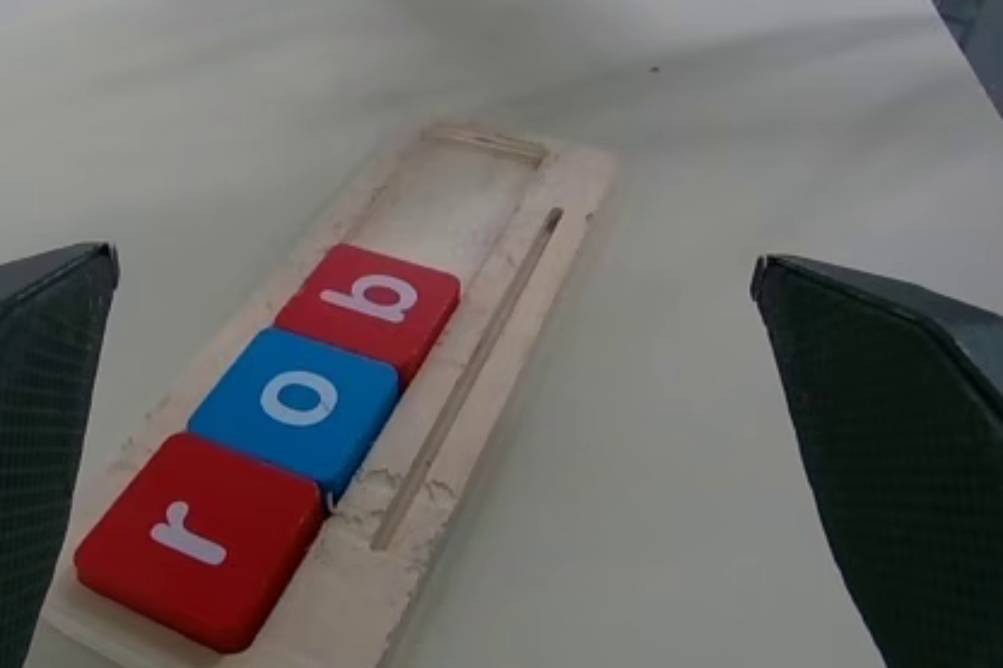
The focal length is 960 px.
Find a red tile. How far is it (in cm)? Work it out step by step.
Position in the image: (208, 534)
Edges: (157, 619), (239, 455)
Size in the image = √((239 - 157)² + (619 - 455)²) = 183 px
Physical size ≈ 3.4 cm
Depth = focal length · physical size / size in the image = 960 · 3.4 / 183 = 17.8 cm
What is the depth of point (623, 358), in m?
0.230
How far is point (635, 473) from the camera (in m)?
0.202
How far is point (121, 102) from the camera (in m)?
0.329
